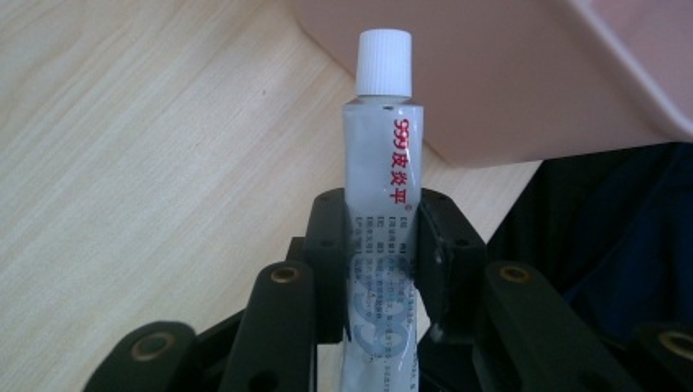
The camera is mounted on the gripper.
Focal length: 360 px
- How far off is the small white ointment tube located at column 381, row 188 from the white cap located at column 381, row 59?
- Roughly 32 mm.
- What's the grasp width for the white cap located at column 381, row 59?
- Roughly 14 mm.
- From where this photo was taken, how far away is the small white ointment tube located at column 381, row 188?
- Roughly 92 mm.
